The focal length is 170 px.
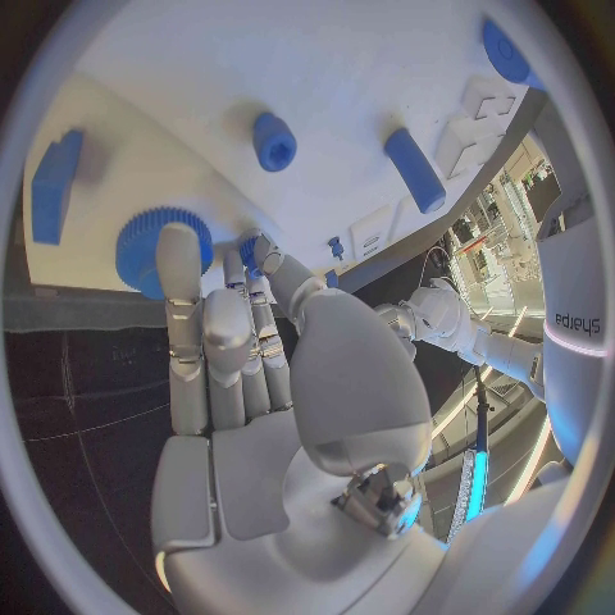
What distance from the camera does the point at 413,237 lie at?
0.33 m

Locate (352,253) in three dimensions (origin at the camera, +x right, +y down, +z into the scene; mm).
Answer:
(80, -68, 257)

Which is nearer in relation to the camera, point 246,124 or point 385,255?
point 246,124

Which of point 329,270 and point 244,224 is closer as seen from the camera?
point 244,224

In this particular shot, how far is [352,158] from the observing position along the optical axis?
0.246 ft

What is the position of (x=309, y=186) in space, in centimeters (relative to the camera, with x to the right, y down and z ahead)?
(0.4, -5.2, 8.5)

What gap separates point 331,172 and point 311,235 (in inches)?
3.17

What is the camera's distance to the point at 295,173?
0.07 m

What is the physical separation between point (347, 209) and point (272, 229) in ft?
0.23

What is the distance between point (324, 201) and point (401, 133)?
0.06m

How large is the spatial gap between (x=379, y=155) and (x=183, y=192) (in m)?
0.10

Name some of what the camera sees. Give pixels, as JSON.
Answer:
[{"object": "blue gear", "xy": [140, 249]}]

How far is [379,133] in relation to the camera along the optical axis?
0.06 m

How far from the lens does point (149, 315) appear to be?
142mm

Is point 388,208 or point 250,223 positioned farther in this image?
point 388,208

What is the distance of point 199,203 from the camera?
0.07m

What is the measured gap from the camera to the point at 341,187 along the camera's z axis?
94mm

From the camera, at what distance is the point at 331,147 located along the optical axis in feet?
0.21
